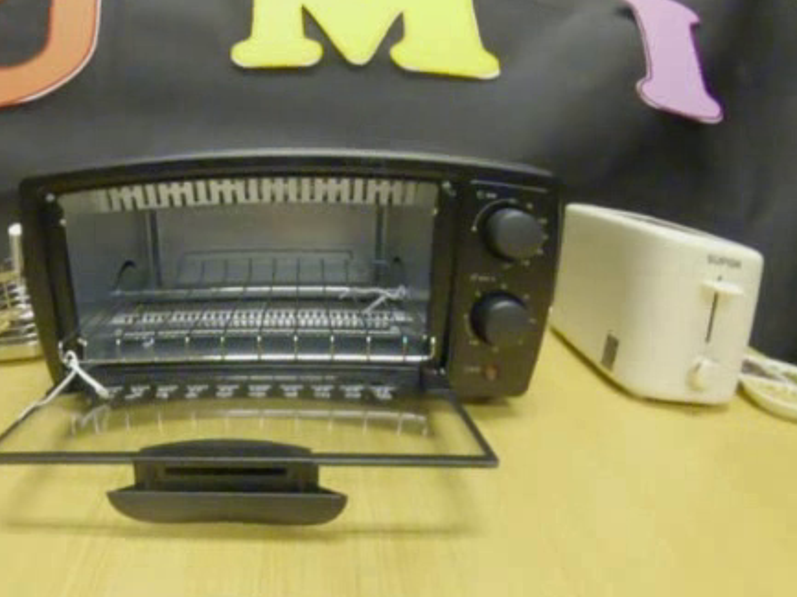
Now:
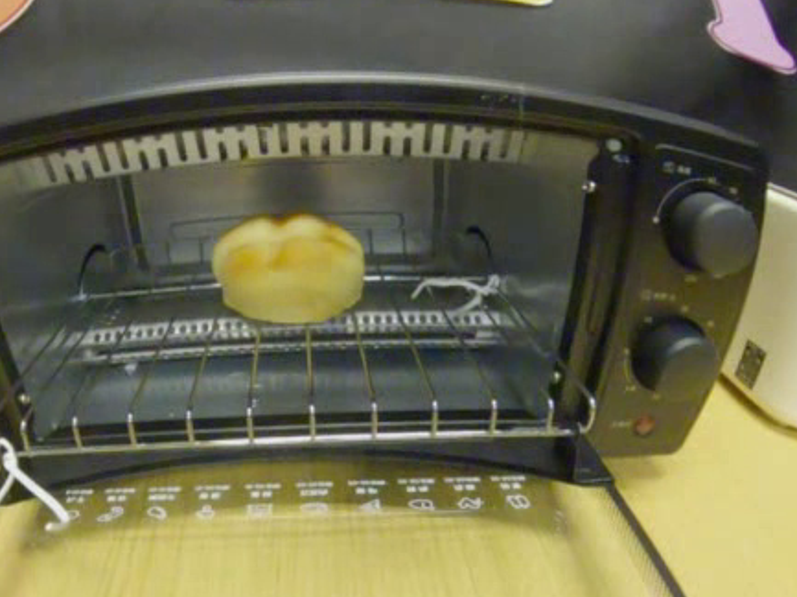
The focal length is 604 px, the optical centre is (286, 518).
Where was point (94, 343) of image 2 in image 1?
[120, 323]
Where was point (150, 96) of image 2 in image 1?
[182, 163]
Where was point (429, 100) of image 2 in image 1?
[332, 168]
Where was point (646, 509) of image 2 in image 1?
[500, 433]
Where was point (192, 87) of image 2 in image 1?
[205, 159]
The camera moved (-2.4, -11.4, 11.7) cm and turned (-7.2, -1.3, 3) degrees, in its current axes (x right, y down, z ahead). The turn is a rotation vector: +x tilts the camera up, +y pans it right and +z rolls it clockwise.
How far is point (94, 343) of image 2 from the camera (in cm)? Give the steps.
Match in image 1: (120, 323)
Lens distortion: too large to triangulate
Depth ≈ 30.7 cm
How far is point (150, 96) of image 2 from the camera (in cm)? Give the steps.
Match in image 1: (182, 163)
Lens distortion: too large to triangulate
Depth ≈ 13.5 cm
